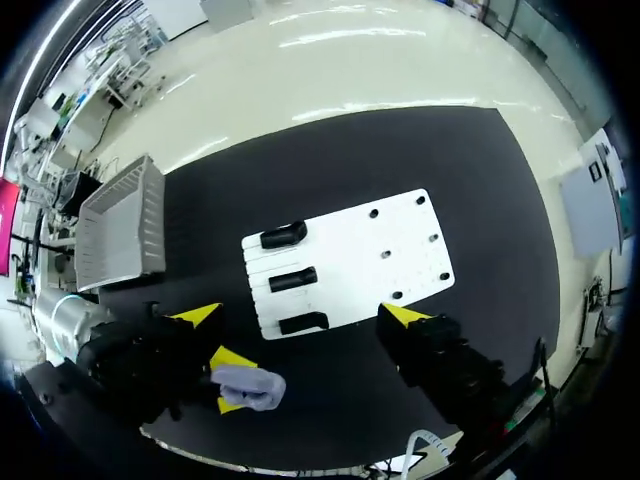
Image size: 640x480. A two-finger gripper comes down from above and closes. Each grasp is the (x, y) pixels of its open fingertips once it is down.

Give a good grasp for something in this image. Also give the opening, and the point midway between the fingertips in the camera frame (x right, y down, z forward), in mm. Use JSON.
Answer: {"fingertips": [[283, 223], [290, 254]], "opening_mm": 47, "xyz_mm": [-30, 7, 300]}

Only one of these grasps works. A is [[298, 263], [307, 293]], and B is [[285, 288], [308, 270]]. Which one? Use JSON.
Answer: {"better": "A", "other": "too_narrow"}

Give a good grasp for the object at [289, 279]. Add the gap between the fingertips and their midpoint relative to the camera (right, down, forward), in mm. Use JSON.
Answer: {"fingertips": [[292, 265], [299, 294]], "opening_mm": 42, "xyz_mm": [-17, 63, 284]}

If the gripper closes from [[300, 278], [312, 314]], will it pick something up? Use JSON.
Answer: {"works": false, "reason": "finger_hits_object"}

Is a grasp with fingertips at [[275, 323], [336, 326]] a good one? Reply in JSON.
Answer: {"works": true}

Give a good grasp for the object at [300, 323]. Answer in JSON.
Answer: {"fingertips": [[302, 306], [308, 335]]}

